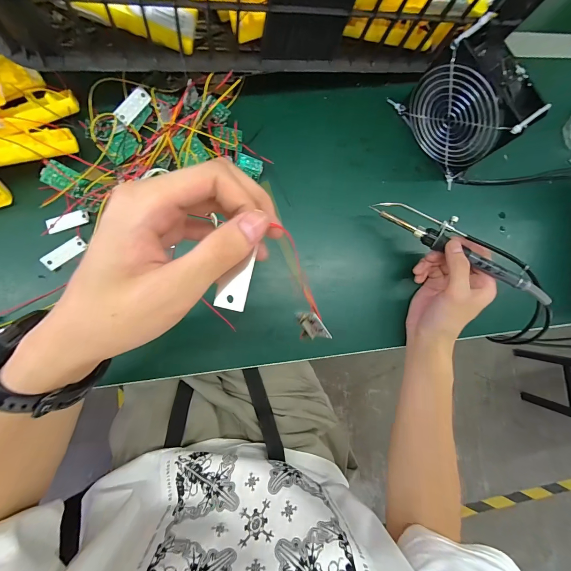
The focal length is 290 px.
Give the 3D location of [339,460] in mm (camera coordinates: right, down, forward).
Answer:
(87, 281, 469)

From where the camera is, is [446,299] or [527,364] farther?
[527,364]

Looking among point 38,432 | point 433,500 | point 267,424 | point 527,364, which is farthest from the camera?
point 527,364

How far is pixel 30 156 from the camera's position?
30.4 cm

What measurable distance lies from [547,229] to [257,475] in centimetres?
55.5

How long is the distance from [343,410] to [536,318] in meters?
0.884

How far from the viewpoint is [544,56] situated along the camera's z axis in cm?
45.6

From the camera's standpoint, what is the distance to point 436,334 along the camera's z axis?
0.318m

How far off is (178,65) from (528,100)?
1.196 feet

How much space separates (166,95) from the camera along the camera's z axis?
1.151ft

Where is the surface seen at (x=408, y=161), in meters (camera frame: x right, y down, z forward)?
(0.166, -0.168, 0.387)

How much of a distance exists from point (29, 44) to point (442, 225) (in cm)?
43.8

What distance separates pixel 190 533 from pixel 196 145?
0.413 meters

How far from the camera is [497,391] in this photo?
1.185 m

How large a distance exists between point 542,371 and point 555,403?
12.8 centimetres

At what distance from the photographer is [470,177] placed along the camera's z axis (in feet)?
1.308

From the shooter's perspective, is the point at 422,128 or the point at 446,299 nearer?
the point at 446,299

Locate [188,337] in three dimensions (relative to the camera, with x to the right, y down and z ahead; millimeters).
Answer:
(-108, 58, 329)

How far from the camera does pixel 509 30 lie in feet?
1.170

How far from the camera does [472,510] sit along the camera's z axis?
1.159m

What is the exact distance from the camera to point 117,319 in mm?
141

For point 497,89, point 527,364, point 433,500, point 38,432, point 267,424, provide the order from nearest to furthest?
point 38,432, point 497,89, point 433,500, point 267,424, point 527,364
